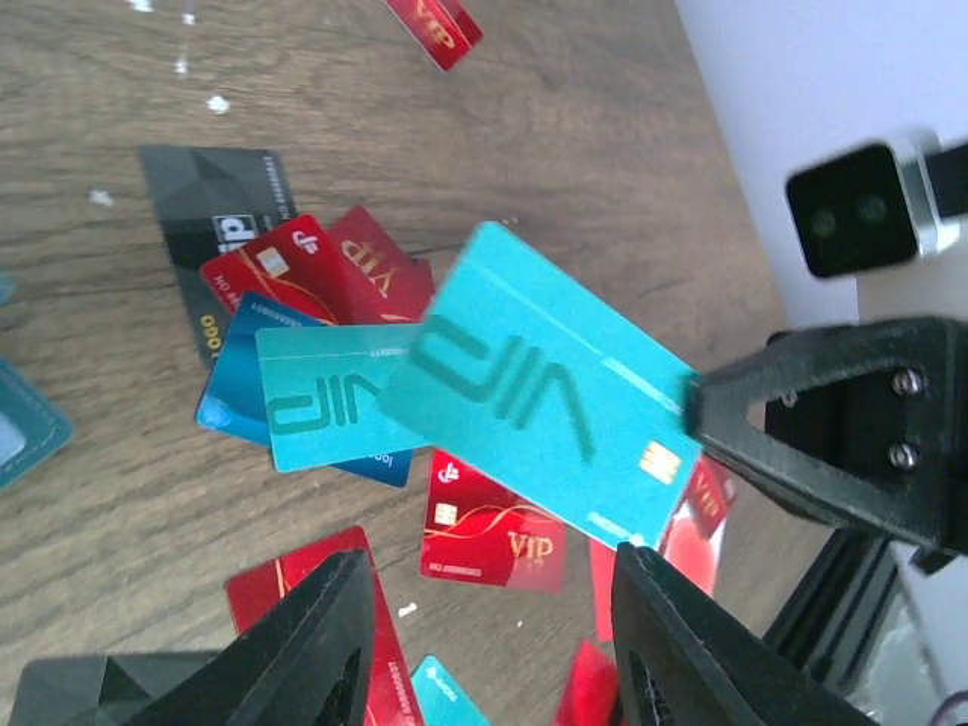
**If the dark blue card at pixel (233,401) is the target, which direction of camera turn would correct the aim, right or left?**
left

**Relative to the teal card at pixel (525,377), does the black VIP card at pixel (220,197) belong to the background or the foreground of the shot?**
the background

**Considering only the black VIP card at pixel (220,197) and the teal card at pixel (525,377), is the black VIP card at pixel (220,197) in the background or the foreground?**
the background

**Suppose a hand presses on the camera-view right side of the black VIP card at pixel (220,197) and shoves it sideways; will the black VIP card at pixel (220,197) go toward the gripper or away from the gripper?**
away from the gripper

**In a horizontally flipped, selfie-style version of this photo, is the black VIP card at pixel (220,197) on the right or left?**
right

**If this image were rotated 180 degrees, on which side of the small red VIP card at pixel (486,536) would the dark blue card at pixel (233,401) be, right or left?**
right

